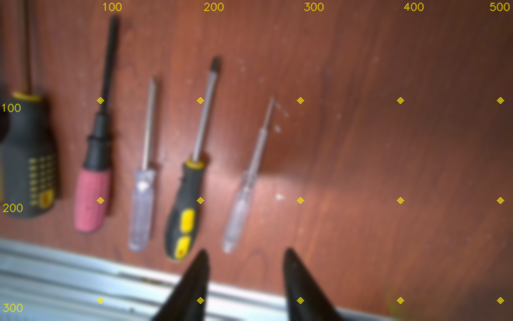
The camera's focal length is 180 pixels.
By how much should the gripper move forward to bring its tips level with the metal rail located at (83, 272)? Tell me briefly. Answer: 5.9 cm.
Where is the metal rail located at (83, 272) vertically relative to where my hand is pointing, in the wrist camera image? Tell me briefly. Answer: Should be 10.1 cm down.
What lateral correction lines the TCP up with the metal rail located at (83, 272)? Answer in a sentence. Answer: My estimate is 17.3 cm left.
